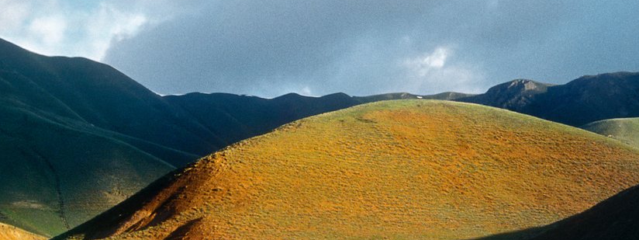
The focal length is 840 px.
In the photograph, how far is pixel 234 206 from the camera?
81159mm

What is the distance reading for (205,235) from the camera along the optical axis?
75.2 meters

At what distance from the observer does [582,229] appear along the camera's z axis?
189ft

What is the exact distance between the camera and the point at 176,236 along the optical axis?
77.2 m

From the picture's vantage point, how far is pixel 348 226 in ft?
259
